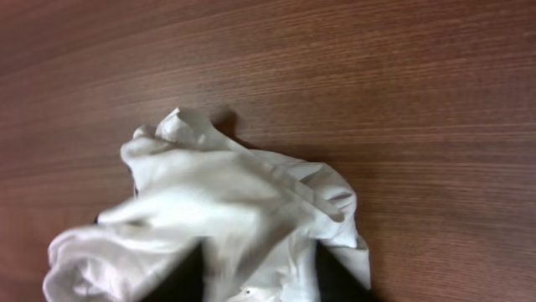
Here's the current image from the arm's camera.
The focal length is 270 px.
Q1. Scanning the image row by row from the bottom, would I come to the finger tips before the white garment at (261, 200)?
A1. Yes.

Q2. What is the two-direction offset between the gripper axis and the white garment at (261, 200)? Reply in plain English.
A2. Shift 3 millimeters to the left and 34 millimeters down.

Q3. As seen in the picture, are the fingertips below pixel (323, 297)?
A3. No.

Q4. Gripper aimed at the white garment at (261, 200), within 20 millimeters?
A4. No.

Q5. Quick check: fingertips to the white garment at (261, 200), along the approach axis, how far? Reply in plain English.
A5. About 78 millimeters, forward only.

